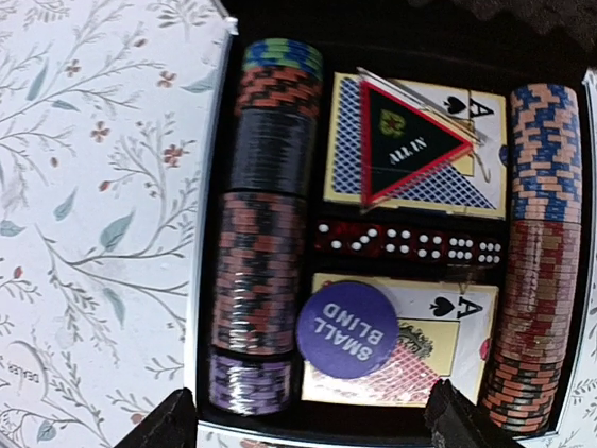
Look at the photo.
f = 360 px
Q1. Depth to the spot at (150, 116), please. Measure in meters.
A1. About 0.201 m.

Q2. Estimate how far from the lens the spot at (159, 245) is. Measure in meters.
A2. About 0.197 m.

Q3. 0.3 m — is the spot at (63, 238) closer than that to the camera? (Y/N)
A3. Y.

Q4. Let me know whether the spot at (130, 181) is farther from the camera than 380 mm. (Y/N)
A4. N.

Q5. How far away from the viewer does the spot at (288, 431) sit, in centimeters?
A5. About 15.1 cm.

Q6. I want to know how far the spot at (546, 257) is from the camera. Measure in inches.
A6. About 5.5 in.

